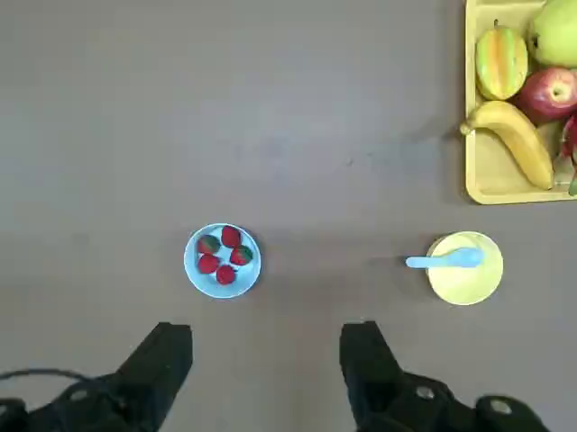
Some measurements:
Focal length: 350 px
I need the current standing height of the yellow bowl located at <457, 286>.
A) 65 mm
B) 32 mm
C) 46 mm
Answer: C) 46 mm
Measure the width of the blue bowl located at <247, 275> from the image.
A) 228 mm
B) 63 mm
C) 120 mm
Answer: C) 120 mm
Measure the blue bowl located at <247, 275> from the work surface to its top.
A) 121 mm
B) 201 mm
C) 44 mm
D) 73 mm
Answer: C) 44 mm
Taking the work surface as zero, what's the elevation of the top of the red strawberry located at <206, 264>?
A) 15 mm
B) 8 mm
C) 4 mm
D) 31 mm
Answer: D) 31 mm
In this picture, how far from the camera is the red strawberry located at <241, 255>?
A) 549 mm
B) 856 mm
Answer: A) 549 mm
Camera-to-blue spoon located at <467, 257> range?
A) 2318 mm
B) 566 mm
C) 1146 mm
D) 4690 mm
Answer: B) 566 mm
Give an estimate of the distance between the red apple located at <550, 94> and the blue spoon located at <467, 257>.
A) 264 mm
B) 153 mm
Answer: A) 264 mm
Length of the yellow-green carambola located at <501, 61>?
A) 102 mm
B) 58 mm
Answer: A) 102 mm
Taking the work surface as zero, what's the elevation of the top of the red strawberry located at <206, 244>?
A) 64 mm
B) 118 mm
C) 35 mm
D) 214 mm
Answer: C) 35 mm
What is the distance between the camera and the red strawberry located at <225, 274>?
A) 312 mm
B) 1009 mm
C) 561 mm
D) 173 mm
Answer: C) 561 mm
